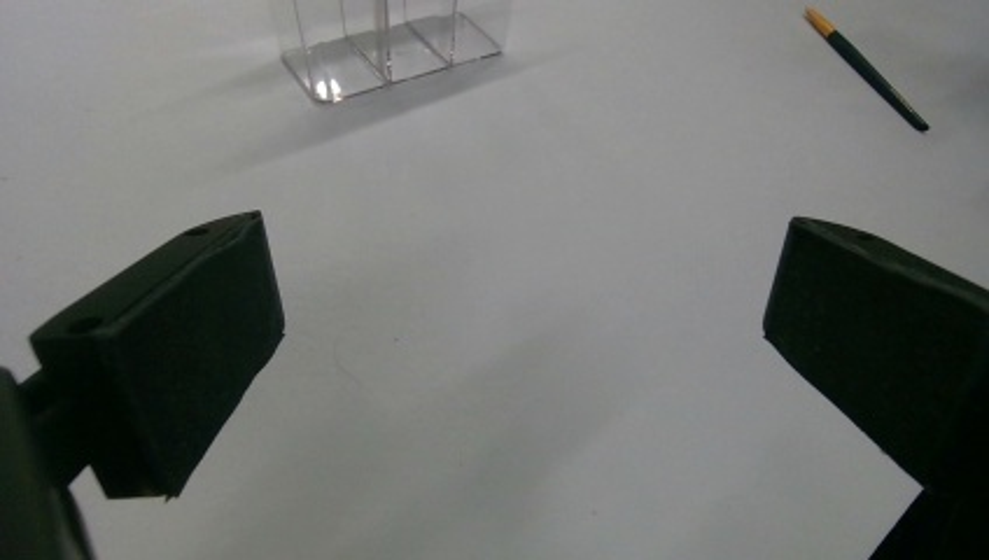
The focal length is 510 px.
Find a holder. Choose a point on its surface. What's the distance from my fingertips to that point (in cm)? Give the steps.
Where the fingertips would meet: at (517, 258), depth ~ 10.8 cm
Holder: at (362, 45), depth ~ 26.0 cm
Forward = object depth - fingertip depth = 26.0 - 10.8 = 15.2 cm
Right of the fingertips ~ -7.3 cm
Down from the fingertips ~ -11.6 cm
Straight-line distance = sqrt(forward**2 + right**2 + down**2) = sqrt(15.2**2 + (-7.3)**2 + (-11.6)**2) = 20.5 cm
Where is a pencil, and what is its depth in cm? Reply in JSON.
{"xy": [836, 40], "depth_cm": 37.6}
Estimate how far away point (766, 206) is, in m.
0.264
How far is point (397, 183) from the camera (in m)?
0.245
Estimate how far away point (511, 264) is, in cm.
22.3
